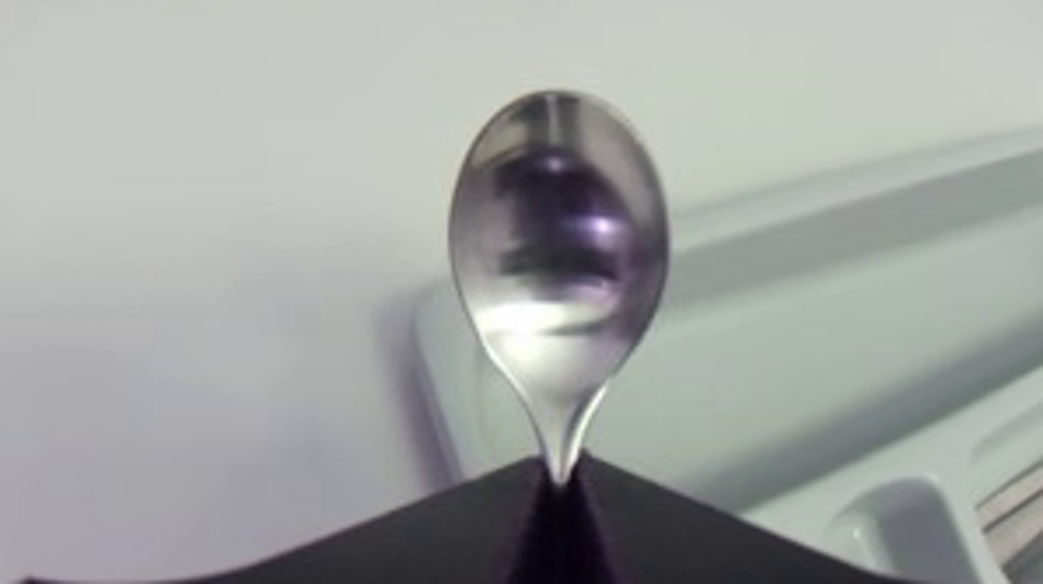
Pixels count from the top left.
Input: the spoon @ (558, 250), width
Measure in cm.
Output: Around 2.5 centimeters
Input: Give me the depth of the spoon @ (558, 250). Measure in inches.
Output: Around 3.7 inches
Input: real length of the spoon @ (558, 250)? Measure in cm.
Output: Around 4.8 centimeters
